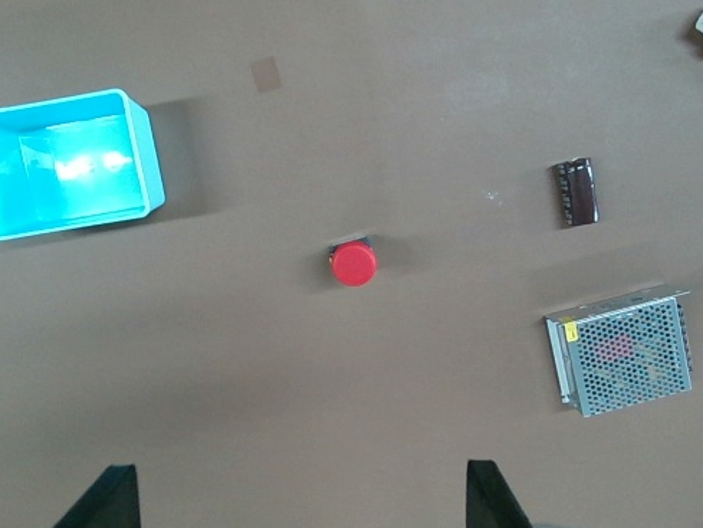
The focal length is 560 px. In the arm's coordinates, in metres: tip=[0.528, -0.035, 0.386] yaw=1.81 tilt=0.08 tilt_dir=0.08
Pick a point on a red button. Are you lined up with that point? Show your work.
Red button: at (354, 262)
Where the gripper would land: (333, 275)
Offset right in the image ≈ 0.018 m
Offset up in the image ≈ 0.010 m
Image right, in the arm's axes = (cos(yaw), sin(yaw)) = (cos(1.81), sin(1.81)) = (-0.237, 0.972)
Image up, in the arm's axes = (-sin(yaw), cos(yaw)) = (-0.972, -0.237)
Move = offset right * image right + offset up * image up = 0.018 * (-0.237, 0.972) + 0.010 * (-0.972, -0.237) = (-0.014, 0.015) m
New position = tip + move = (0.528, -0.035) + (-0.014, 0.015) = (0.514, -0.020) m
Distance to move = sqrt((-0.014)^2 + 0.015^2) = 0.021 m
Lined up (within 0.02 m)? 0.021 >= 0.02, so no
